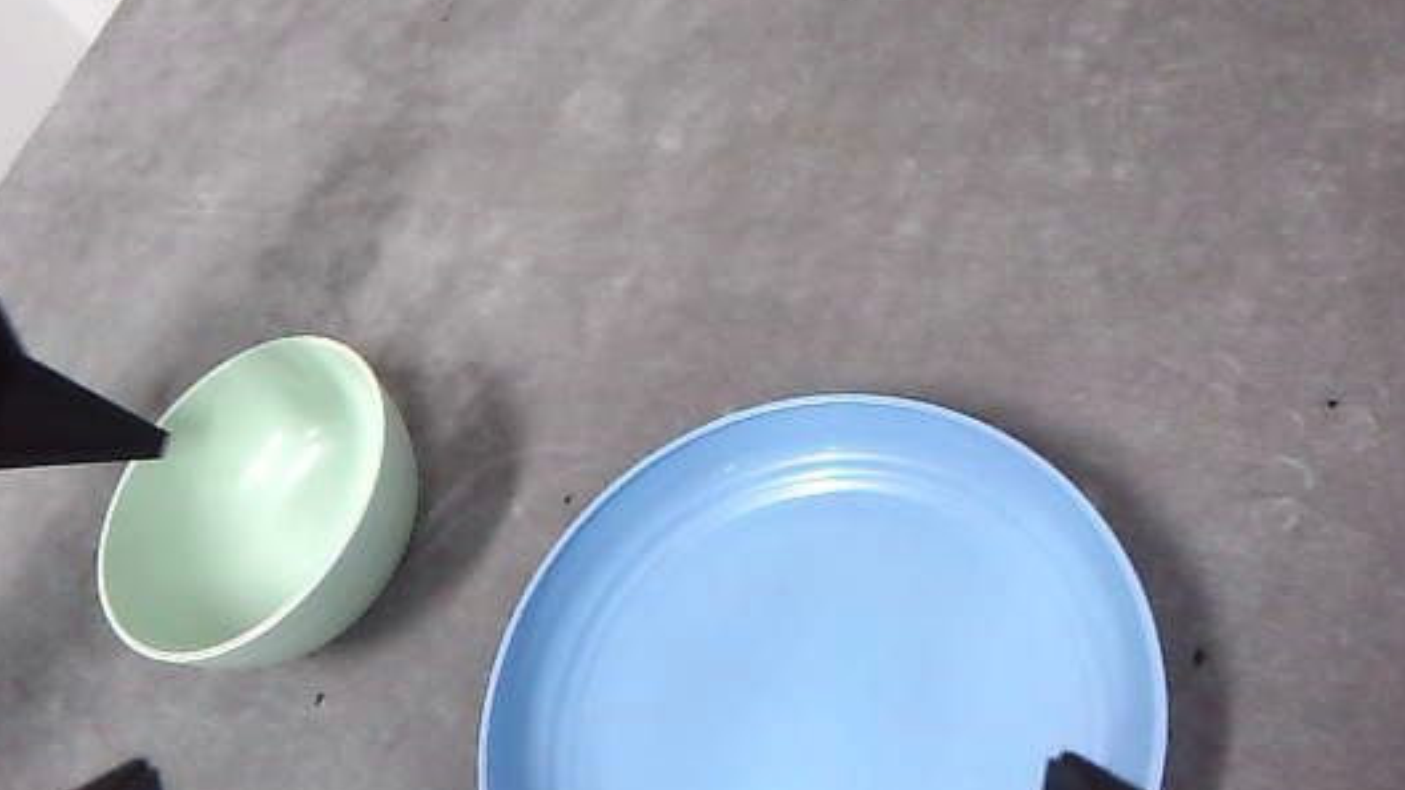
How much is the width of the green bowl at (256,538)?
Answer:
around 13.1 cm
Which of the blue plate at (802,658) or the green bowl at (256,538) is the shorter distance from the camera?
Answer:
the blue plate
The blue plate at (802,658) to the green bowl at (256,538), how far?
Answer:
around 25.2 cm
